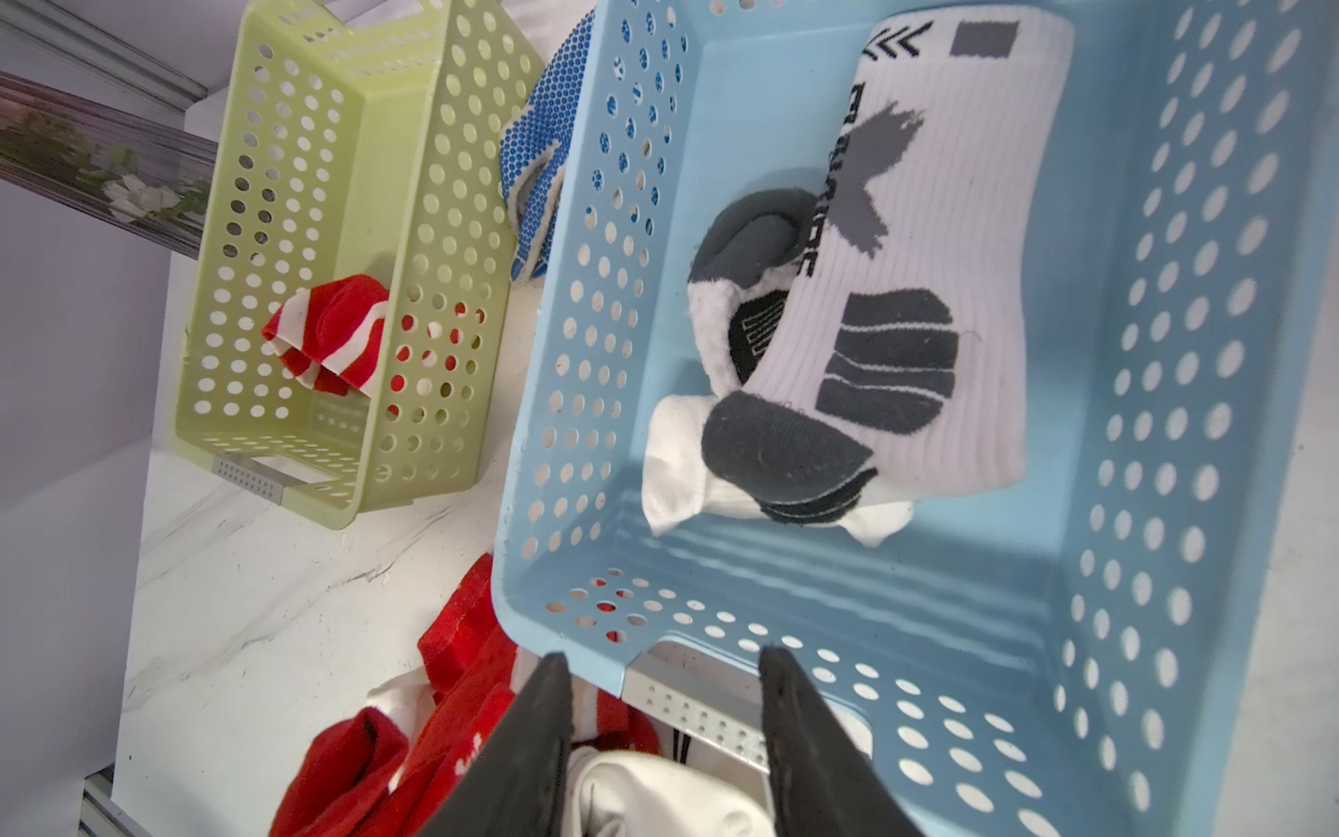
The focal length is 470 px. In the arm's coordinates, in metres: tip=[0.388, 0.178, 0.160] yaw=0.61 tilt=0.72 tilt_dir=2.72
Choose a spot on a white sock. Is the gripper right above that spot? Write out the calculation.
White sock: at (895, 361)
Spot straight below the gripper: (786, 565)
Gap right in the picture ≈ 0.048 m
Gap up in the picture ≈ 0.076 m
Picture right, in the arm's axes = (cos(yaw), sin(yaw)) = (cos(0.61), sin(0.61)) = (0.820, 0.573)
Picture up, in the arm's axes = (-sin(yaw), cos(yaw)) = (-0.573, 0.820)
Move = gap right × picture right + gap up × picture up = 0.048 × (0.820, 0.573) + 0.076 × (-0.573, 0.820) = (-0.004, 0.090) m
New position = tip + move = (0.388, 0.178) + (-0.004, 0.090) = (0.384, 0.268) m
Distance to move = √((-0.004)² + 0.090²) = 0.090 m
Lined up (within 0.02 m)? 0.090 ≥ 0.02, so no
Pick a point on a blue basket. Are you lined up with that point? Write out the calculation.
Blue basket: at (1034, 640)
Spot straight below the gripper: (786, 565)
Gap right in the picture ≈ 0.094 m
Gap up in the picture ≈ -0.019 m
Picture right, in the arm's axes = (cos(yaw), sin(yaw)) = (cos(0.61), sin(0.61)) = (0.820, 0.573)
Picture up, in the arm's axes = (-sin(yaw), cos(yaw)) = (-0.573, 0.820)
Move = gap right × picture right + gap up × picture up = 0.094 × (0.820, 0.573) + (-0.019) × (-0.573, 0.820) = (0.088, 0.038) m
New position = tip + move = (0.388, 0.178) + (0.088, 0.038) = (0.476, 0.216) m
Distance to move = √(0.088² + 0.038²) = 0.096 m
Lined up (within 0.02 m)? 0.096 ≥ 0.02, so no
